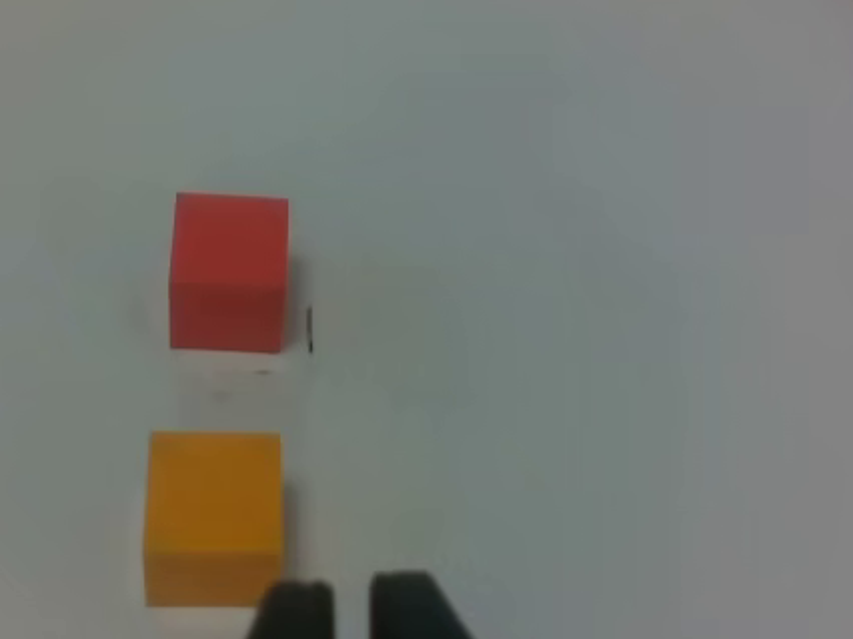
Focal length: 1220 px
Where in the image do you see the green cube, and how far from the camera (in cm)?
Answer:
This image doesn't seem to have a green cube in it.
